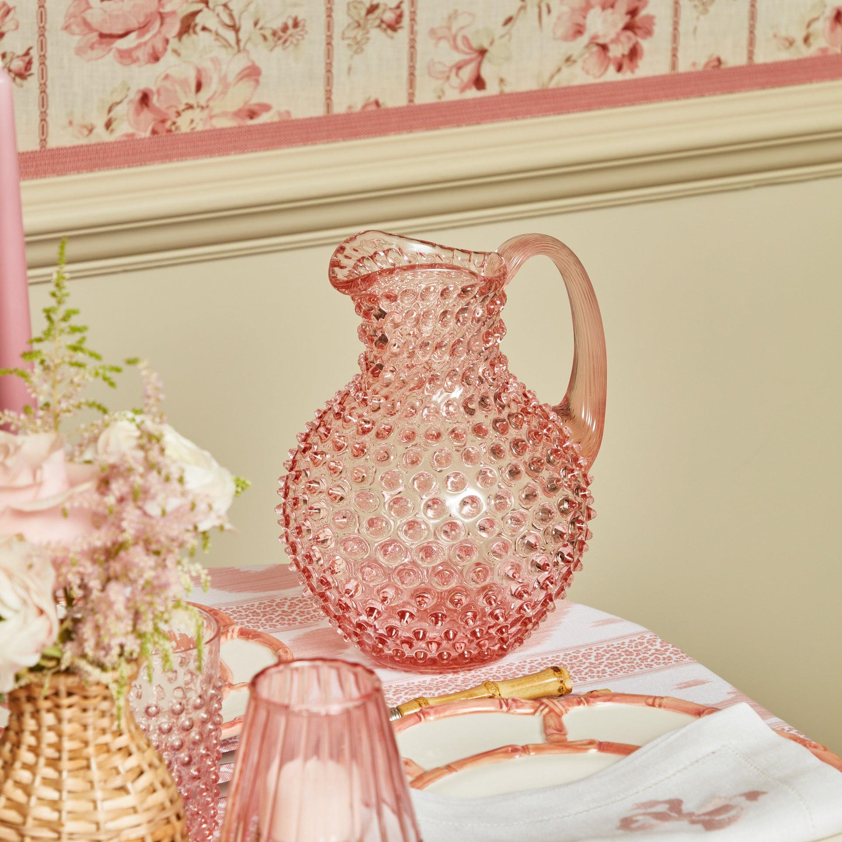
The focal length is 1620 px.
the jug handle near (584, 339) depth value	96.5 cm
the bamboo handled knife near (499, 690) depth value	83.9 cm
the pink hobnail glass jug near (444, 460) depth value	85.9 cm
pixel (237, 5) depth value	121.8 cm
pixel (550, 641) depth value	94.7 cm
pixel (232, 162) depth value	123.4 cm
